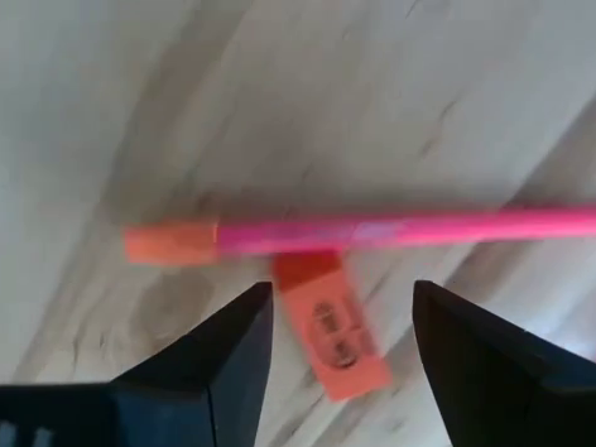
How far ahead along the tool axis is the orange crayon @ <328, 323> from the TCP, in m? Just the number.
0.008
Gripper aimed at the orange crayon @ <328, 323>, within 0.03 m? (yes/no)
Yes.
